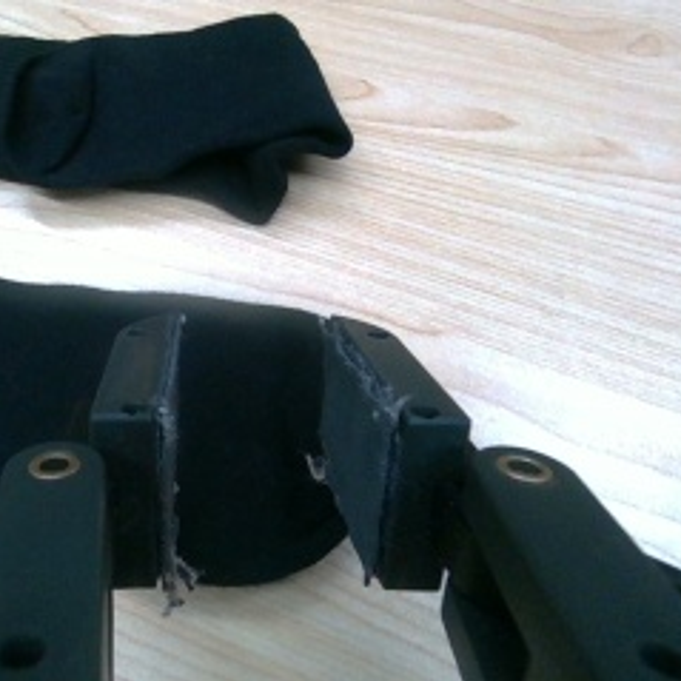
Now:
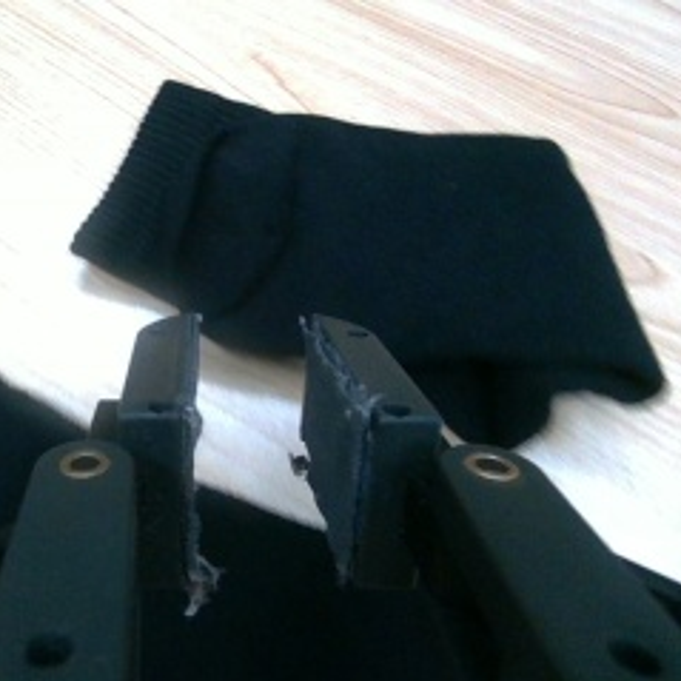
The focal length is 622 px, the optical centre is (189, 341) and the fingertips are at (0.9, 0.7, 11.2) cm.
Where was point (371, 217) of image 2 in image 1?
[150, 88]
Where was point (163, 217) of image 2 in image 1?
out of view
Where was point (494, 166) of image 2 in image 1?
[238, 39]
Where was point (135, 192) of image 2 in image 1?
out of view
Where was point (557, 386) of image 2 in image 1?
[282, 156]
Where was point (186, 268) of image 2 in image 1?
[21, 152]
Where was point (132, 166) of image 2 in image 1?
out of view
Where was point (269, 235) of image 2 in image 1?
[76, 114]
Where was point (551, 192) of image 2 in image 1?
[278, 45]
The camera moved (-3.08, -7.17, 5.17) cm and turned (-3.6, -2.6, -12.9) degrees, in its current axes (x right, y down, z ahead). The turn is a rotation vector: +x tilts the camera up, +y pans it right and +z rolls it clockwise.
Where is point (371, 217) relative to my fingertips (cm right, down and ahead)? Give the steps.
Same point in image 1: (150, 88)
Lens distortion: small
With the camera's turn undone = (150, 88) rotated by (3.6, 2.6, 12.9) degrees = (241, 42)
Parallax in y = 42 - 217 = -175 px
Pixels from centre = 42 - 341 = -299 px
Depth = (focal length * move down - pixels from centre * move ahead) / parallax = (622 * (-7.17) - (-299) * 5.17) / (-175) = (-4459.74 - (-1545.83)) / (-175) = -2913.91 / (-175) = 16.7 cm
Right of the camera = (x - centre x) * depth / focal length = (371 - 189) * 16.7 / 622 = 4.9 cm
Down from the camera = (y - centre y) * depth / focal length = (217 - 341) * 16.7 / 622 = -3.3 cm
From the fingertips = (right, down, depth) - fingertips = (4.9, -3.3, 16.7) - (0.9, 0.7, 11.2) = (4.0, -4.0, 5.5) cm
Is that point where the fingertips would close? no
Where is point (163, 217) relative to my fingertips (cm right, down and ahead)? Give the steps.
Same point in image 1: out of view, so can't triangulate
Estimated depth ~ 17.2 cm
Right of the camera = (x - centre x) * depth / focal length = (163 - 189) * 17.2 / 622 = -0.7 cm
Down from the camera = (y - centre y) * depth / focal length = (217 - 341) * 17.2 / 622 = -3.4 cm
From the fingertips = (right, down, depth) - fingertips = (-0.7, -3.4, 17.2) - (0.9, 0.7, 11.2) = (-1.6, -4.1, 6.0) cm
Is that point where the fingertips would close? no
